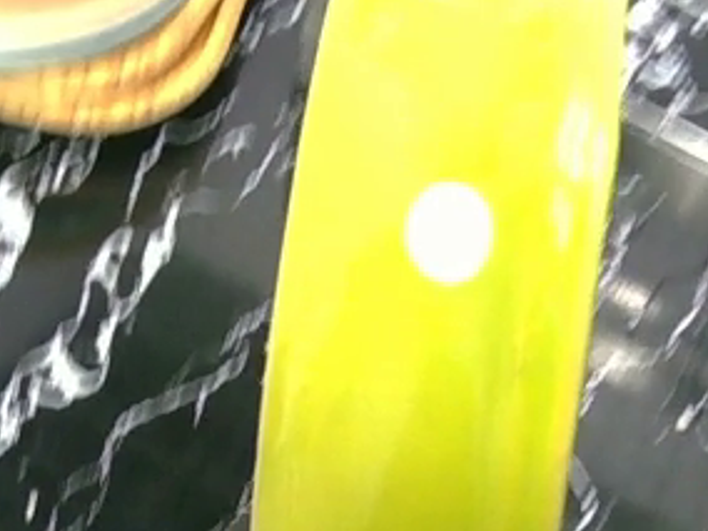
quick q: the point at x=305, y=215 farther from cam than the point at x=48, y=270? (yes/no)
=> no
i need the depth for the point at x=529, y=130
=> approximately 7.8cm
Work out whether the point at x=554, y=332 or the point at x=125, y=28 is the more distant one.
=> the point at x=125, y=28
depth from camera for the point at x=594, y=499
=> approximately 37.2cm
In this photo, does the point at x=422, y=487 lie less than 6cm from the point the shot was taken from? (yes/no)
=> no
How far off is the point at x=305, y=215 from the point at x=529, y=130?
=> approximately 2.0cm
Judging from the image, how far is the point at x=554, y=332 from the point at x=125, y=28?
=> approximately 35.9cm
